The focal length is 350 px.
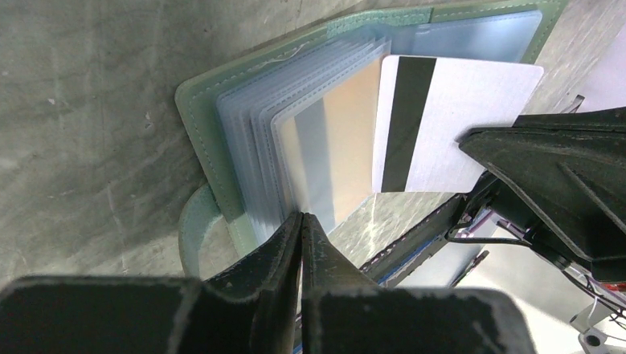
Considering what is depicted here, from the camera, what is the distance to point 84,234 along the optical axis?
109 millimetres

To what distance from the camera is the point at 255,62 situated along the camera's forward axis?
0.11 m

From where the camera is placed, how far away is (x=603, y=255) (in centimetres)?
14.8

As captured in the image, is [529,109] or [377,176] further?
[529,109]

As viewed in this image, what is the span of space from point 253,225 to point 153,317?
0.12 metres

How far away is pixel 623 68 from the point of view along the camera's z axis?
1.786 feet

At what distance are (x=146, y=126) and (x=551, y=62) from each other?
393 mm

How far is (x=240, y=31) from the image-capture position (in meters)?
0.10

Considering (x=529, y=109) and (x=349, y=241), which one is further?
(x=529, y=109)

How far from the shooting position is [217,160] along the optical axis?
12.2 centimetres

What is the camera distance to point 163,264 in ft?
0.46

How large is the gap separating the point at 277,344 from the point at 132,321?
5.5cm

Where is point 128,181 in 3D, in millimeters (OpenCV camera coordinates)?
(-58, 2, 109)

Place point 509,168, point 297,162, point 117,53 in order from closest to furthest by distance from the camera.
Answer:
point 117,53 < point 297,162 < point 509,168

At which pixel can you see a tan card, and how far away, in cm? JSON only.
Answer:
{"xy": [349, 136], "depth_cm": 13.8}

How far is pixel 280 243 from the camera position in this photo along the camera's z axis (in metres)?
0.10

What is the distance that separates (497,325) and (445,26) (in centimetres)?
12.9

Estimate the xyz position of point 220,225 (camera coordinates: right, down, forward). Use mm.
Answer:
(-40, 21, 150)
